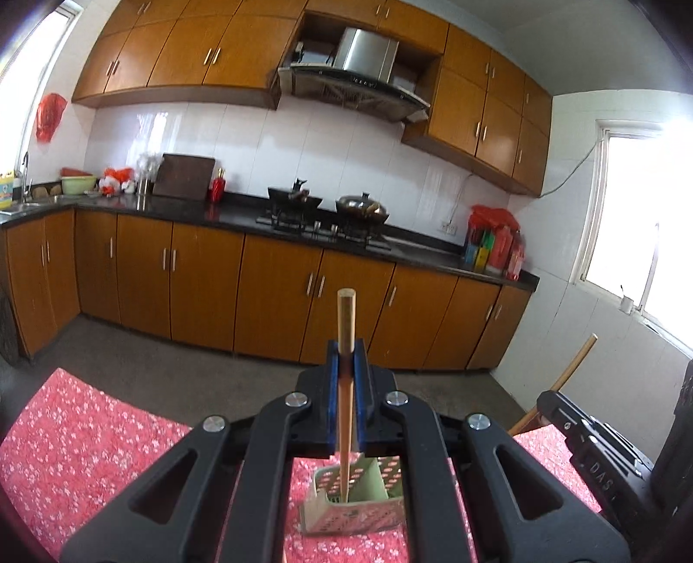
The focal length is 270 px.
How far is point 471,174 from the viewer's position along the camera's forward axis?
1.85 meters

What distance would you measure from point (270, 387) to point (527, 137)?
95.74 inches

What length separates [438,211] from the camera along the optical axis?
191.7 cm

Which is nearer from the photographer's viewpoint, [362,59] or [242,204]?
[362,59]

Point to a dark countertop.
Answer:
[243, 217]

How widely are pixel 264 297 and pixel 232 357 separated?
0.45m

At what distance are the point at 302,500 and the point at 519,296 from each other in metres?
1.91

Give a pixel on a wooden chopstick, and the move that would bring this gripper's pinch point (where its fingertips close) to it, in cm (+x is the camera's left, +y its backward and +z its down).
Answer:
(345, 347), offset (0.0, 2.3, -0.8)

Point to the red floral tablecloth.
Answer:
[87, 442]

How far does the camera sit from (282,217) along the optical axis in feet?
4.72

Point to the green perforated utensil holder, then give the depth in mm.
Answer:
(355, 511), 172 mm

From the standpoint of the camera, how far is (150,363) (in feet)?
3.62

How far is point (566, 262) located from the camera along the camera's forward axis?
1.38 m

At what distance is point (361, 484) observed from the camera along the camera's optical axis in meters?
0.24

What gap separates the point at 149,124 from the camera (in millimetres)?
1284

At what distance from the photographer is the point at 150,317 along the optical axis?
1.21 m

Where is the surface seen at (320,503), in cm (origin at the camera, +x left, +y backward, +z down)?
(2.2, -17.3, 19.3)

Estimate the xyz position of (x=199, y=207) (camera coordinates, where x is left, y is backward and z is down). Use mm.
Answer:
(845, -1325, -434)

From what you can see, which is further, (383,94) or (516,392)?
(516,392)

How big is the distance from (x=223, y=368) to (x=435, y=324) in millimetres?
1267

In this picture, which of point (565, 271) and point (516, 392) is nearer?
point (565, 271)
